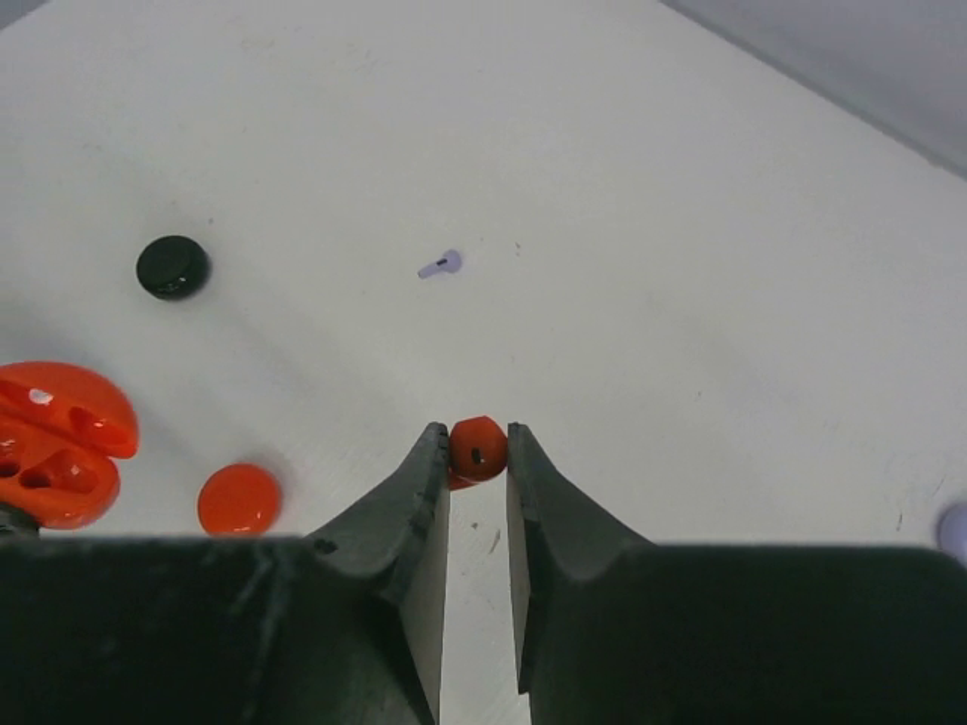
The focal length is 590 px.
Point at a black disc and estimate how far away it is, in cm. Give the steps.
Pixel: (173, 263)
Endpoints: (148, 292), (196, 244)
Apparent size = √((196 - 148)² + (292 - 244)²) = 68 px
Real size ≈ 4.7 cm
Distance = focal length × real size / apparent size = 590 × 4.7 / 68 = 40.8 cm
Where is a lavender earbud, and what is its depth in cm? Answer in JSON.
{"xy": [447, 263], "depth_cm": 43.5}
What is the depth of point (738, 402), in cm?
40.8
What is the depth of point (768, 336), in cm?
42.6
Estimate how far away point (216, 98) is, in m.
0.49
